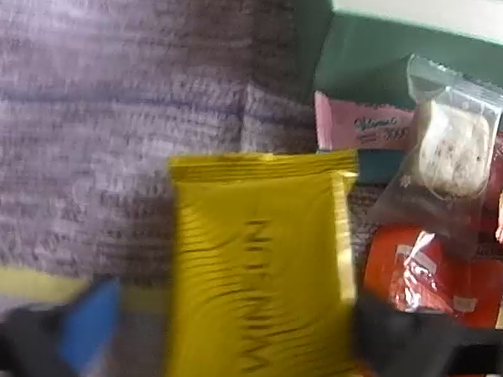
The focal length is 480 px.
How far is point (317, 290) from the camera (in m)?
0.14
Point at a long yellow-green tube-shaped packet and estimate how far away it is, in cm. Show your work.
Position in the image: (262, 267)
Opposite edges: (173, 288), (354, 288)
Apparent size = 354 - 173 = 181 px
Actual size ≈ 5.5 cm
Depth = focal length * actual size / apparent size = 480 * 5.5 / 181 = 14.6 cm
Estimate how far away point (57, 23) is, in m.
0.23
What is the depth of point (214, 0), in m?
0.25
